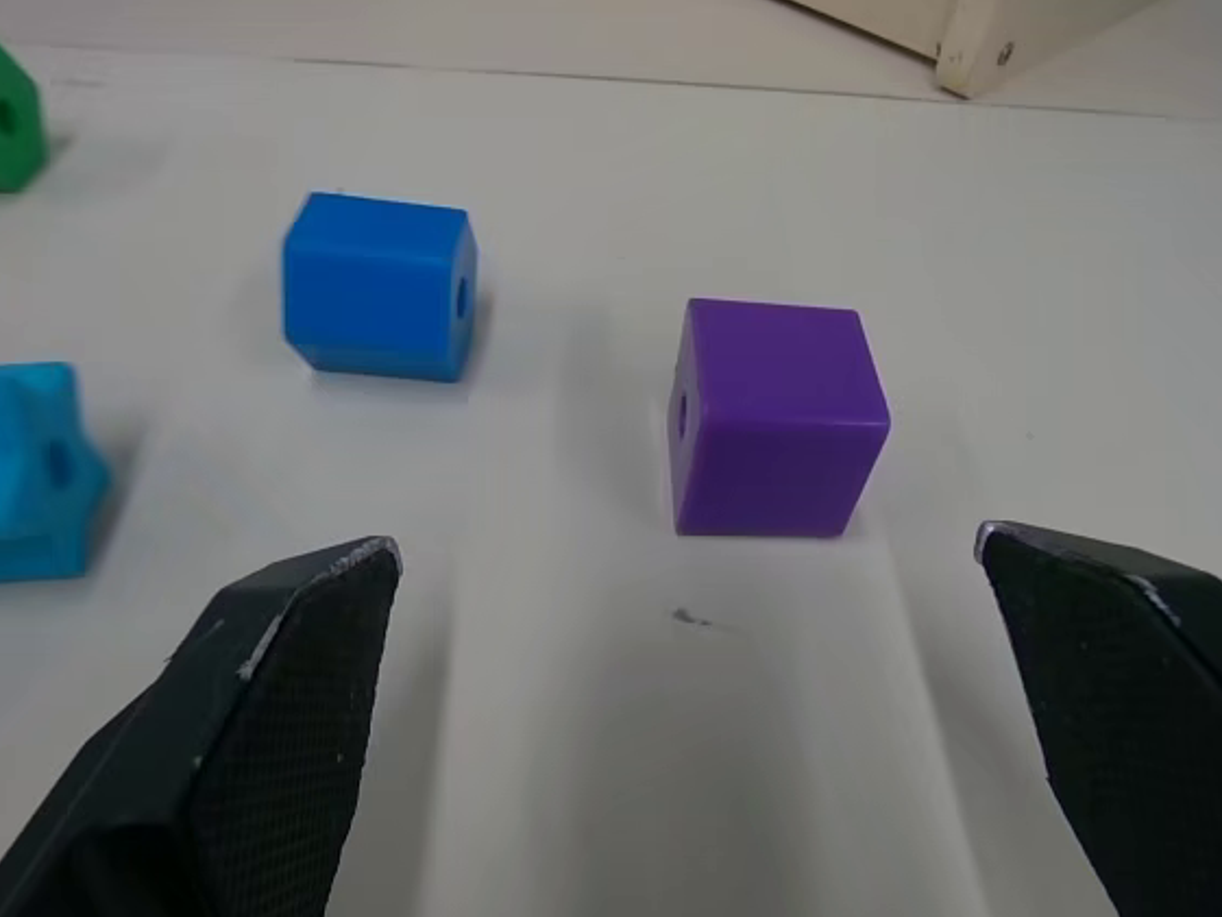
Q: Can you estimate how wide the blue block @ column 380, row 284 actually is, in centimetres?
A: 3.4 centimetres
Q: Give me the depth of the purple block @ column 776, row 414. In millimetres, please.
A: 129 millimetres
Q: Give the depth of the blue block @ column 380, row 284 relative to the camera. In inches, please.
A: 6.0 inches
